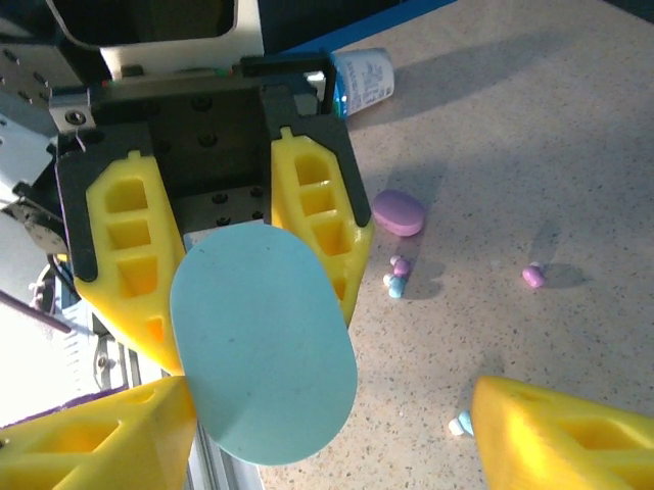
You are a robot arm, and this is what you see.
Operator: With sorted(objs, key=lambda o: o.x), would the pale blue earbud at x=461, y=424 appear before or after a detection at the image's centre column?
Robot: After
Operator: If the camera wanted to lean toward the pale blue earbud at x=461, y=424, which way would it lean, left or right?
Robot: Right
